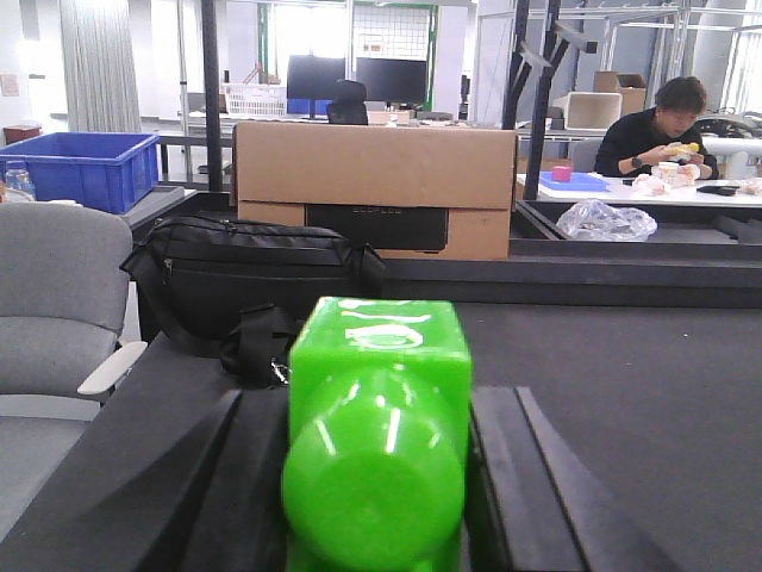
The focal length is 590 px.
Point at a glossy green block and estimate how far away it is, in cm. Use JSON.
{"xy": [379, 359], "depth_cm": 9.1}
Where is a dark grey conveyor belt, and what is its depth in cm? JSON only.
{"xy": [619, 381], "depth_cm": 76.2}
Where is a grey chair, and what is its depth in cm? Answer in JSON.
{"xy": [54, 310], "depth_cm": 119.6}
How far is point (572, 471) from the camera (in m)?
0.08
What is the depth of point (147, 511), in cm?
7.3
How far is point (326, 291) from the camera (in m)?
0.84
